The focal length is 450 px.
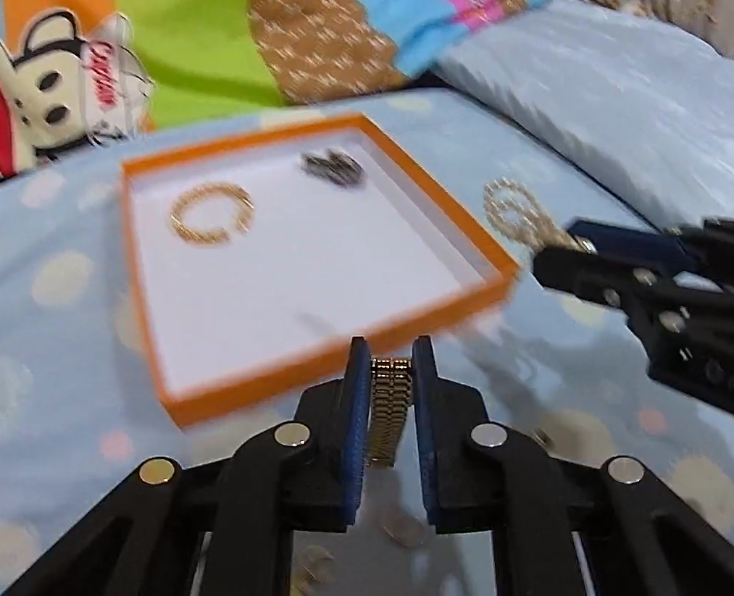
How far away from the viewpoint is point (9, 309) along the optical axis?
0.225 metres

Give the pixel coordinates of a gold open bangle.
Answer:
(211, 213)

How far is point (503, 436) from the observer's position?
0.075 metres

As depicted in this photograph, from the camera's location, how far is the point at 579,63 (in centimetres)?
49.8

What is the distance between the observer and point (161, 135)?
351 millimetres

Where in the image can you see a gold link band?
[390,404]

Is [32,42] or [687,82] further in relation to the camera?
[687,82]

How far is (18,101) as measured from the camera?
0.299 meters

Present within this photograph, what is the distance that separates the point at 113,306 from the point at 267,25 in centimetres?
36.2

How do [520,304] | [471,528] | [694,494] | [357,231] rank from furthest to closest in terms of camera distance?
[357,231] > [520,304] > [694,494] > [471,528]

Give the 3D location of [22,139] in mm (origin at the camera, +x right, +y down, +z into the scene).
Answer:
(-348, -141, 327)

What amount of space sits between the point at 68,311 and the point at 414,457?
219 mm

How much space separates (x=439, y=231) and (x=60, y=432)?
274 mm

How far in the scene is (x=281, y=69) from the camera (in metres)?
0.429

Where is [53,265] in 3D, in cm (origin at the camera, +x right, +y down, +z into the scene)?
(-21.7, -1.4, 25.3)

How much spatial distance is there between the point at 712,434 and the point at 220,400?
11.22 inches

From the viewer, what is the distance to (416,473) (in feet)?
0.658

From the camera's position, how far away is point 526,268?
0.294 metres

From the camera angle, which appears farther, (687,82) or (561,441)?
(687,82)

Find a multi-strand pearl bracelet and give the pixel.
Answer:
(510, 208)
